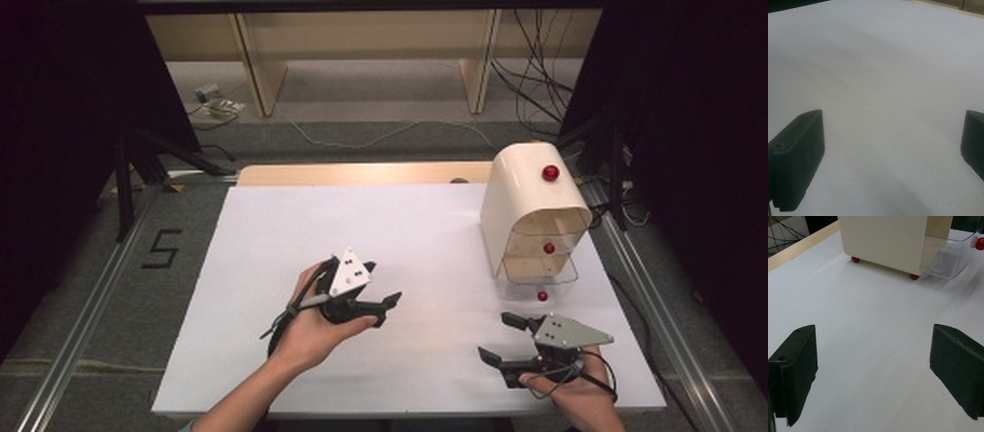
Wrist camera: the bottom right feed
Guess how far the cabinet at (x=888, y=238) is from the lens.
12.0 in
Guess how far the spot at (x=775, y=368) is from the lens.
2.6 in
Guess how far the spot at (x=904, y=281) is from the lens.
13.7 in
Guess how far the spot at (x=845, y=317) is from the lens.
11.7 in
